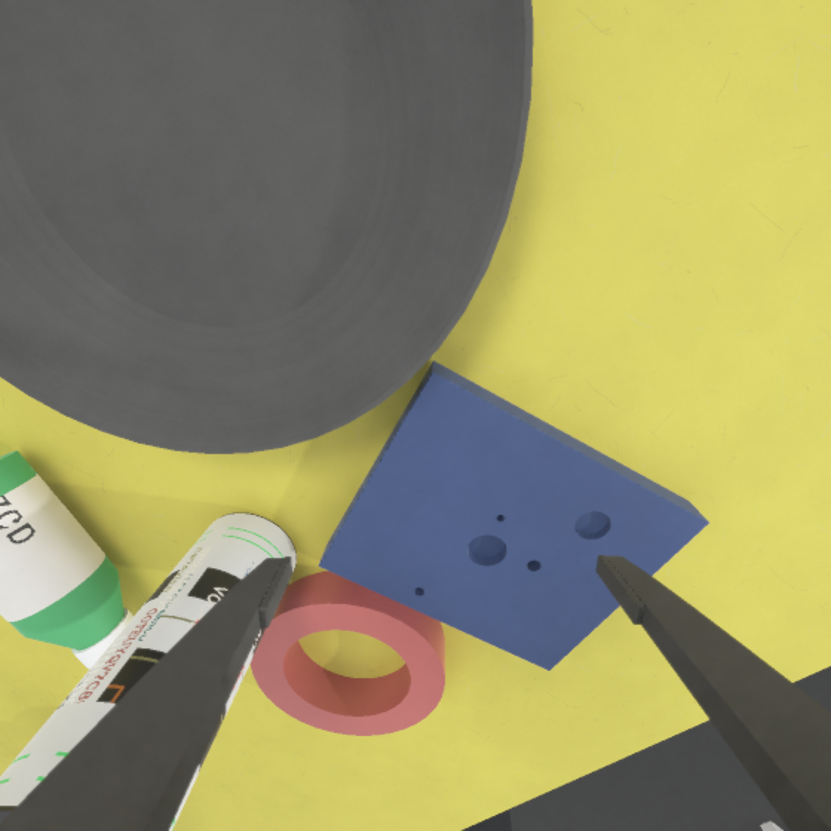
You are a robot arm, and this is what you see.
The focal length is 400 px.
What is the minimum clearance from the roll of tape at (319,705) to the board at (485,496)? about 0.4 cm
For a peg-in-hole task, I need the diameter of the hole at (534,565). about 0.7 cm
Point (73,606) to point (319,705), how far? about 15.0 cm
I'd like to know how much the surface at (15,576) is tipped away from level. about 35 degrees
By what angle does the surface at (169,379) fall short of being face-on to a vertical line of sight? about 31 degrees
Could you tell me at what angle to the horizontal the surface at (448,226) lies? about 33 degrees
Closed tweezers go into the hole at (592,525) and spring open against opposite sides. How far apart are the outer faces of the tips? about 1.7 cm
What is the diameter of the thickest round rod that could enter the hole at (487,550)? about 2.0 cm
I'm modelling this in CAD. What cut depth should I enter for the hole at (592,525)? about 0.4 cm
